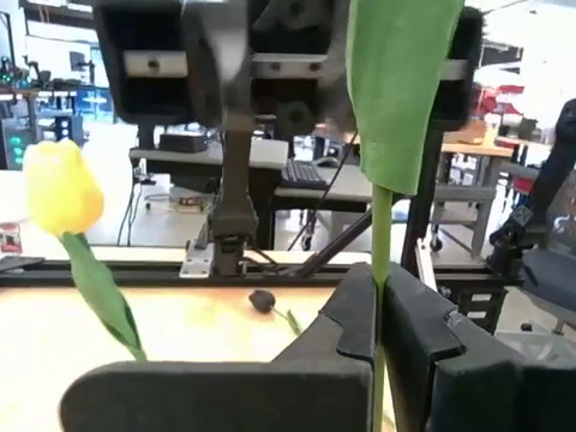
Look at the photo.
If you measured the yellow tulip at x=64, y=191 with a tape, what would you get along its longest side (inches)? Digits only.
1.6
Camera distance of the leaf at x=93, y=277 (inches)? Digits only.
7.9
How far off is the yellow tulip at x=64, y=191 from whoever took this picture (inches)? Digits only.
7.0
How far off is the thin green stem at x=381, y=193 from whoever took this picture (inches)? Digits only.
3.7
